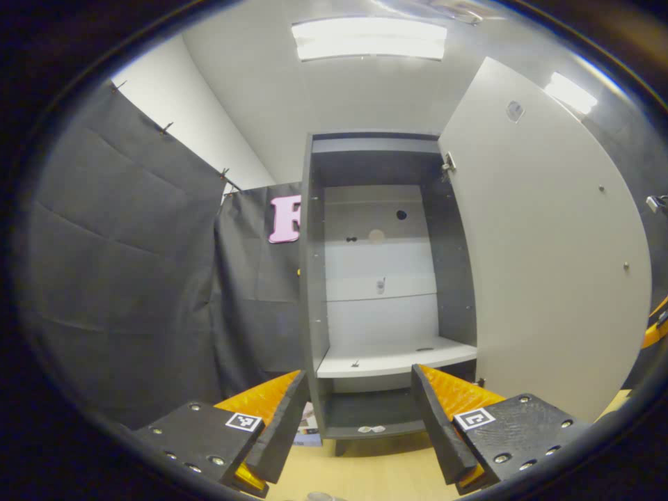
As for the open dark cabinet at (396, 358) and the spot at (204, 217), the farther away is the spot at (204, 217).
Measured from the camera, the closer of the spot at (387, 282) and the spot at (232, 251) is the spot at (387, 282).
The estimated depth of the spot at (203, 363) from the camera is 83.0 cm.
Checking the spot at (440, 303) against the spot at (175, 205), the farther from the camera turns out to be the spot at (175, 205).
